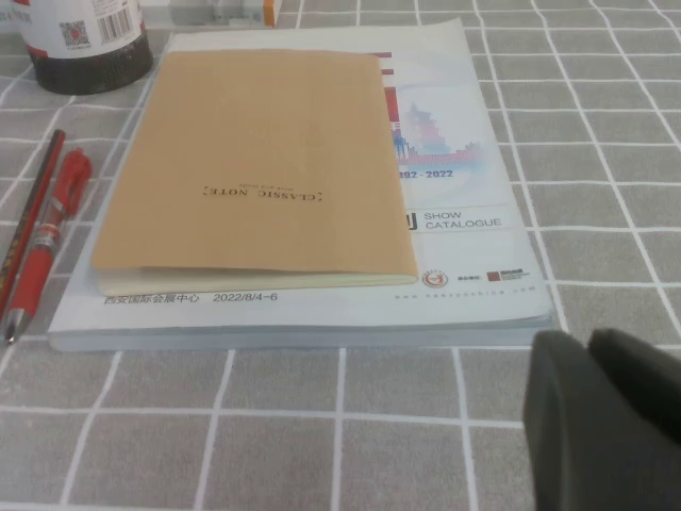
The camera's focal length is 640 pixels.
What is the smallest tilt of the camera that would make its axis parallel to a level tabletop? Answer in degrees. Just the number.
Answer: 43
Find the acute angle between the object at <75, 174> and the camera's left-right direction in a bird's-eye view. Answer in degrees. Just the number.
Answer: 86
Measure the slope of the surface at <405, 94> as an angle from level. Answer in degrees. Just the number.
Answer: 1
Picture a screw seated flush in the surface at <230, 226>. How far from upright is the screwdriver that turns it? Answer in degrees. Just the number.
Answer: 5
